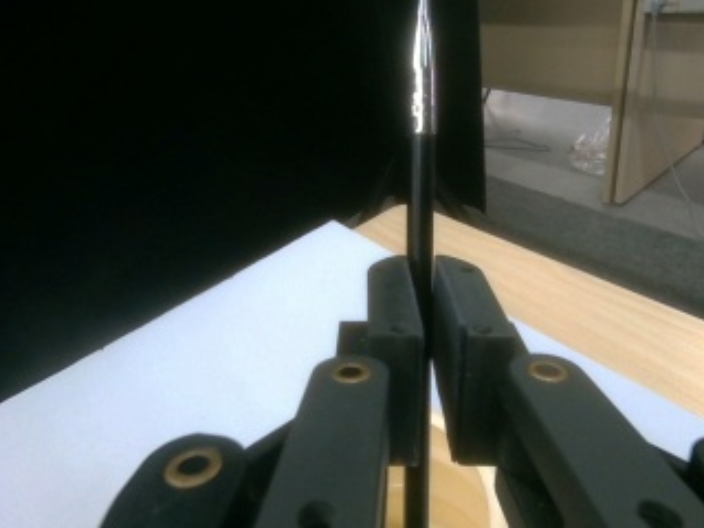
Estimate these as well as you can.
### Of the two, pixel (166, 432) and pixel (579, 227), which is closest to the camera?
Pixel (166, 432).

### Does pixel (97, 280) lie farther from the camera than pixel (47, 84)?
Yes.

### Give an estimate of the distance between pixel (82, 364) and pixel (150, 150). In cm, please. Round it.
21 centimetres.

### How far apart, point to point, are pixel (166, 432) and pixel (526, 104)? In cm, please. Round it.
270 centimetres.

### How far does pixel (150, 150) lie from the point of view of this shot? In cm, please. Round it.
48 centimetres.

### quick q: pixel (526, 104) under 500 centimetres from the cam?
Yes.

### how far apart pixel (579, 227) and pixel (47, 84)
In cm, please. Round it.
160 centimetres.

